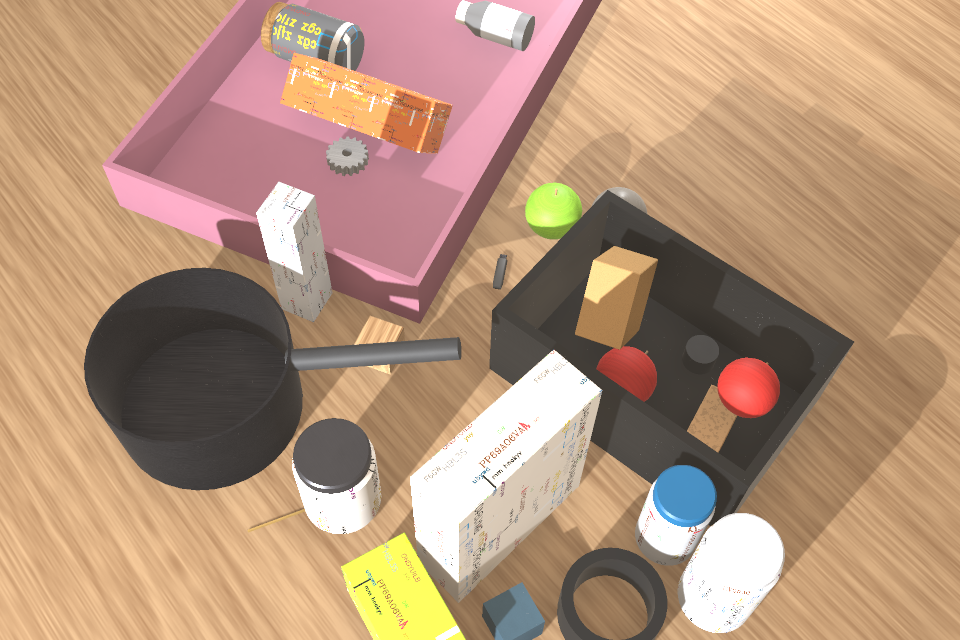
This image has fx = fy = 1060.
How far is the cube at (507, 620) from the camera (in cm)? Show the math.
Physical span ≈ 4.8 cm
Edges: (490, 630), (535, 606)
Span in pixels = √((535 - 490)² + (630 - 606)²) = 51 px
Depth = focal length × physical span / span in pixels = 1060 × 4.8 / 51 = 99.8 cm
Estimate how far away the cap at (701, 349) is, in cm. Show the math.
Physical span ≈ 4.3 cm
Edges: (693, 372), (707, 336)
Span in pixels = √((707 - 693)² + (372 - 336)²) = 39 px
Depth = focal length × physical span / span in pixels = 1060 × 4.3 / 39 = 116.9 cm
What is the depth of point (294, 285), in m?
1.138
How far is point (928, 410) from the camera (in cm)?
114.6
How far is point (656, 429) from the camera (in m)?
1.007
